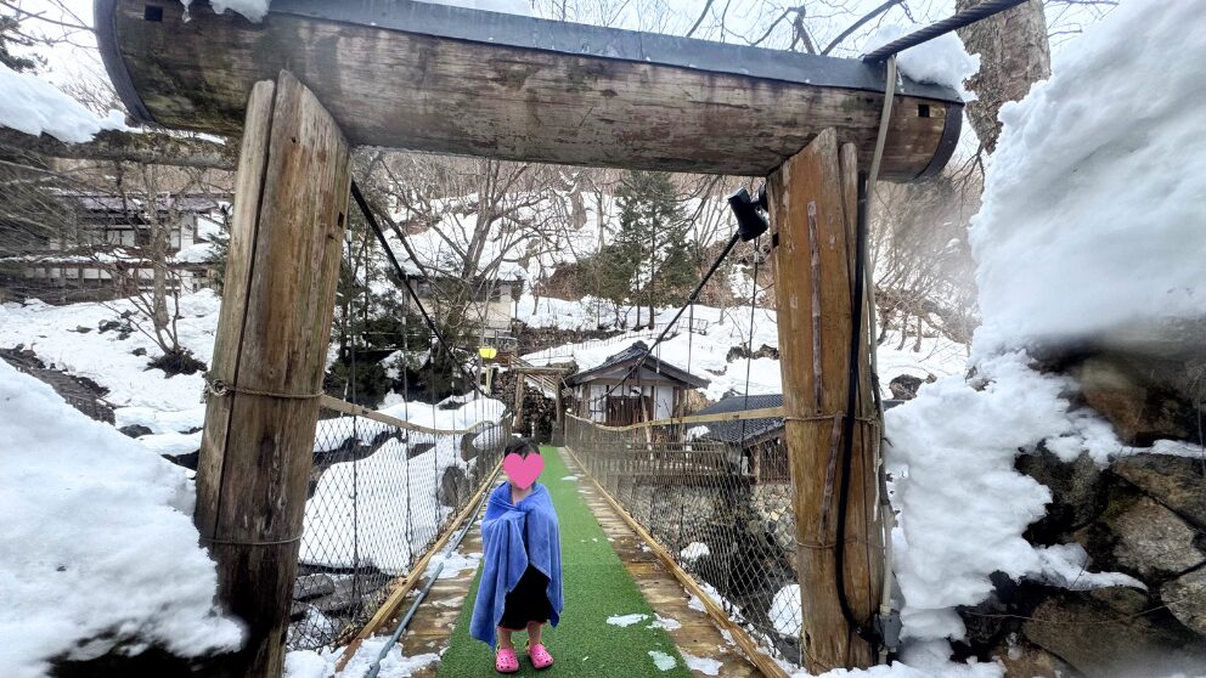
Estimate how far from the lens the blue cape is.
2.78 meters

